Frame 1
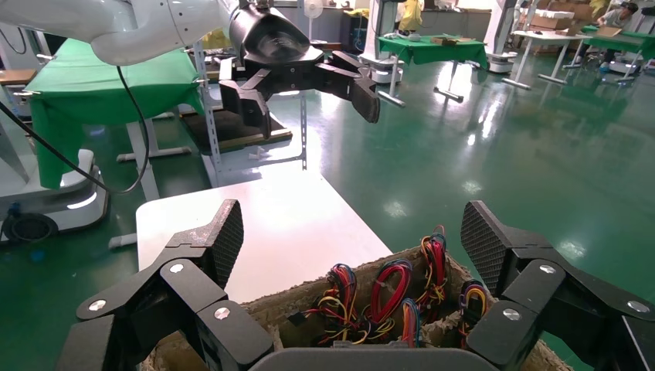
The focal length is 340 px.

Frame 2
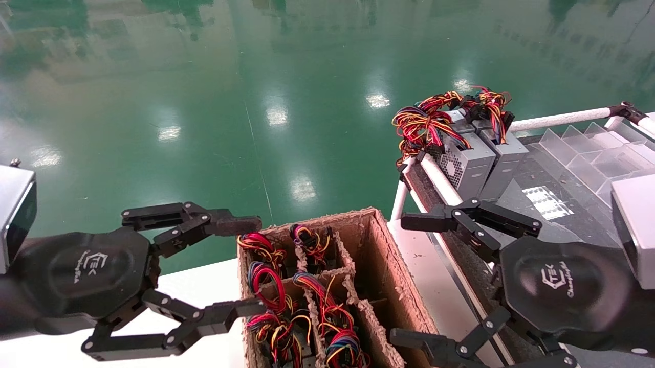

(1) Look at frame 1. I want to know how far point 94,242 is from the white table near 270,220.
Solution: roughly 123.3 centimeters
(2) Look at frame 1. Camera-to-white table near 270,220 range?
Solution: roughly 88.7 centimeters
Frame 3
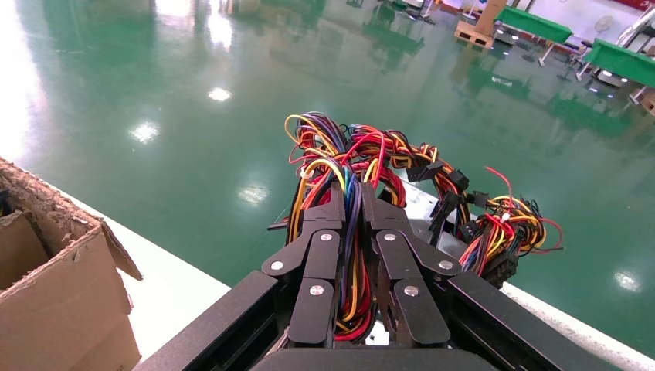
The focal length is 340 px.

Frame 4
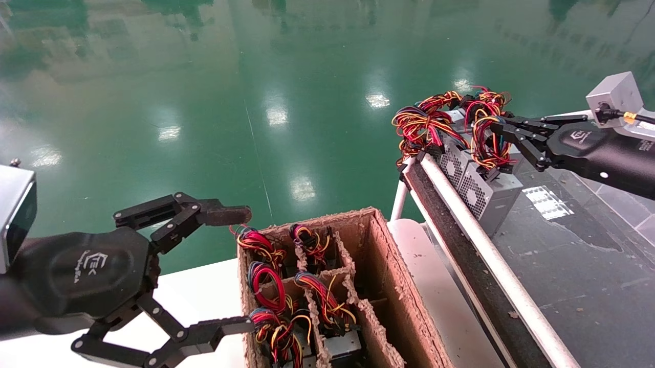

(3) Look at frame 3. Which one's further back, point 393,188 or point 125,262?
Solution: point 125,262
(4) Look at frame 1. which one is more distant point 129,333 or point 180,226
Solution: point 180,226
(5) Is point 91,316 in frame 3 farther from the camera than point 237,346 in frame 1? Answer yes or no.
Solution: yes
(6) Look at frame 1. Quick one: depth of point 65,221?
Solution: roughly 162.1 centimeters
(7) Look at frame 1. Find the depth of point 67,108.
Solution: roughly 112.8 centimeters
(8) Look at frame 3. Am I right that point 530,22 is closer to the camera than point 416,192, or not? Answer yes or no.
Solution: no
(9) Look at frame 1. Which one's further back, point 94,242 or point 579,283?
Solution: point 94,242
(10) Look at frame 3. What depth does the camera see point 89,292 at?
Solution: roughly 30.9 centimeters
